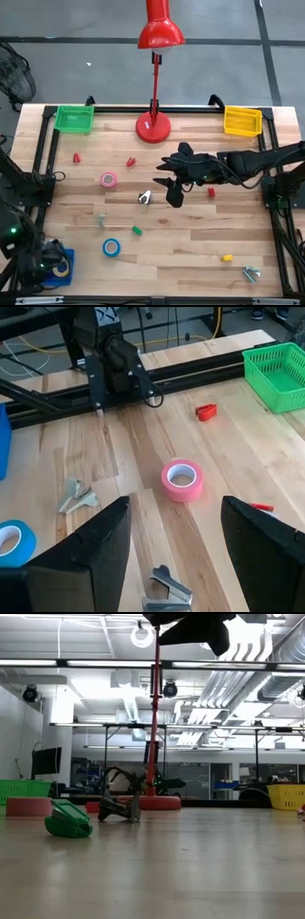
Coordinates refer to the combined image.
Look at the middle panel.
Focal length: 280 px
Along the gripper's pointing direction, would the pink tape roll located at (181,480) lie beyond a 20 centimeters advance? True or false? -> true
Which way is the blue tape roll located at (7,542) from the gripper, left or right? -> left
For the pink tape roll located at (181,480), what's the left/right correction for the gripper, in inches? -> right by 1.3 inches
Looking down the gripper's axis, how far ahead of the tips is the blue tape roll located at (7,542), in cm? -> 22.3 centimeters
